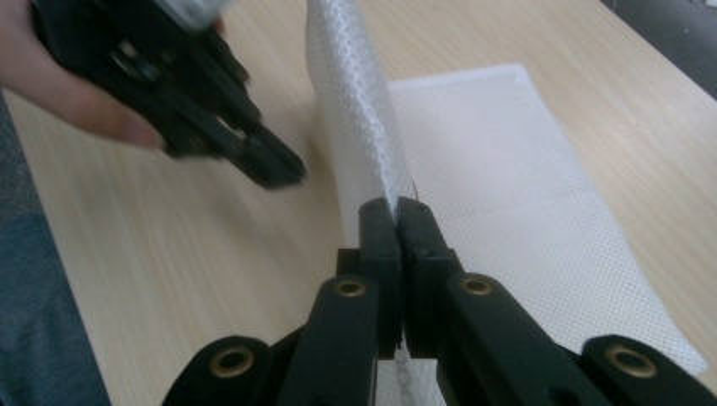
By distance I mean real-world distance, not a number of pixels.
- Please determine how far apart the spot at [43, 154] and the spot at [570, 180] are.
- Estimated: 0.413 m.
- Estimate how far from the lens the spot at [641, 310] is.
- About 0.269 m from the camera.
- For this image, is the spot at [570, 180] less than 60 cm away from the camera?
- Yep
